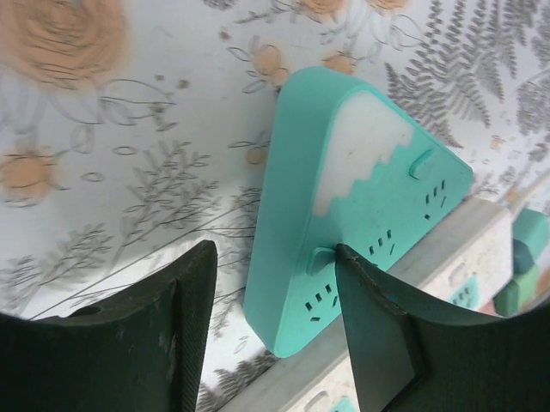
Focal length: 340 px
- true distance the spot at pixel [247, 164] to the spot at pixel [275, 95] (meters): 0.03
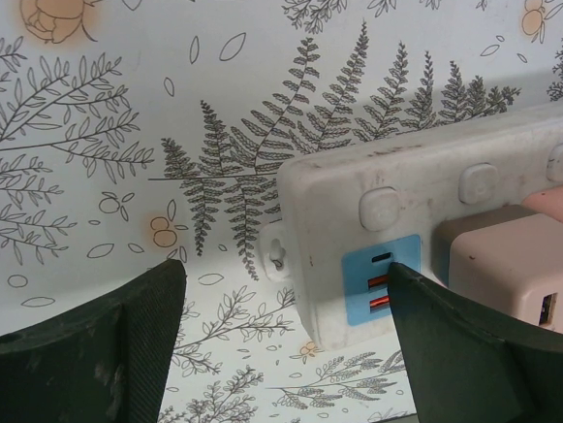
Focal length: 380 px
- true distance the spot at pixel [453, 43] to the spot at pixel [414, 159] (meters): 0.06
